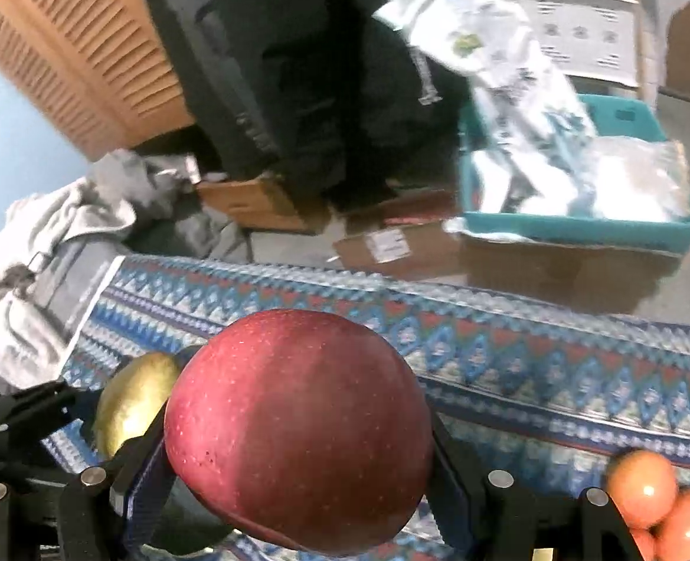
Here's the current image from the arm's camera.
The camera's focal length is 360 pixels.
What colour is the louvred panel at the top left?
The louvred panel is orange-brown.

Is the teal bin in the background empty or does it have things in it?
The teal bin has things in it.

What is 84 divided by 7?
84 divided by 7 is 12.

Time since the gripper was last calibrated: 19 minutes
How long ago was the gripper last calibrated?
The gripper was last calibrated 19 minutes ago.

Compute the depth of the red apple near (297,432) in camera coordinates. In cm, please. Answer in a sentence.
From the lens, the red apple near (297,432) is about 7 cm away.

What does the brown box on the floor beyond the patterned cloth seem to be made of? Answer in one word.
Cardboard

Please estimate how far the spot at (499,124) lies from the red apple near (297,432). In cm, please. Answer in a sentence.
The spot at (499,124) and the red apple near (297,432) sit about 48 cm from each other.

